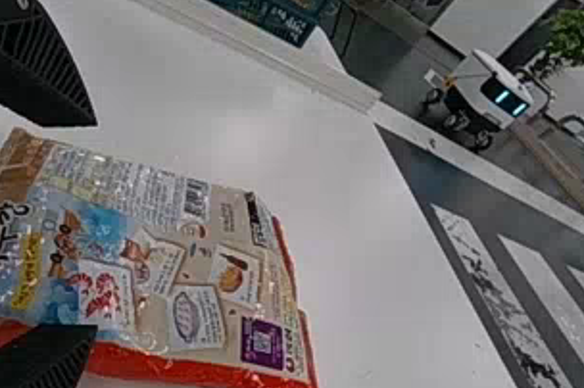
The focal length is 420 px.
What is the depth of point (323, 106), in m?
0.685
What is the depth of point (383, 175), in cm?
62.3
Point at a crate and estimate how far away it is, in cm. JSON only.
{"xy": [283, 14], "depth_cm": 72.7}
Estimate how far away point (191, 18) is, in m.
0.612
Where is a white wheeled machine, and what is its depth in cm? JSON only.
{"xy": [485, 95], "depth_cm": 402.8}
